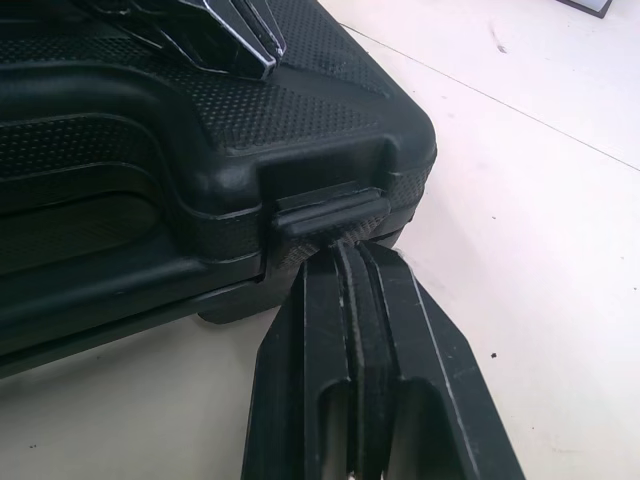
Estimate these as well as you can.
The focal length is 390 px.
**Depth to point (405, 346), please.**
Maybe 2.4 in.

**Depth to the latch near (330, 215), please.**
Maybe 3.6 in.

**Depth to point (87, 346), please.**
Maybe 3.7 in.

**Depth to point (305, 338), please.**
Maybe 2.4 in.

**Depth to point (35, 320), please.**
Maybe 3.1 in.

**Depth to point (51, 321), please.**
Maybe 3.2 in.

